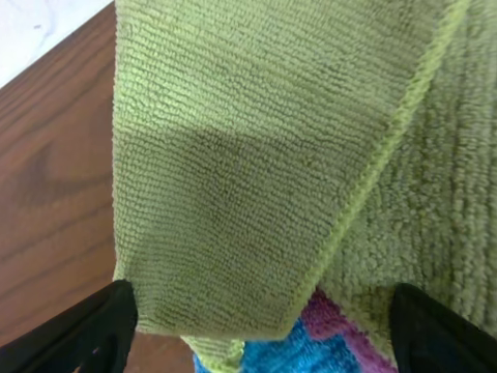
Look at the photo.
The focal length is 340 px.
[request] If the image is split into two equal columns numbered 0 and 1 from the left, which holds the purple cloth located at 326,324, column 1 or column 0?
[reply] Column 1
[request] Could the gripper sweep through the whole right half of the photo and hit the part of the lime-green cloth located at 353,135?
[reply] Yes
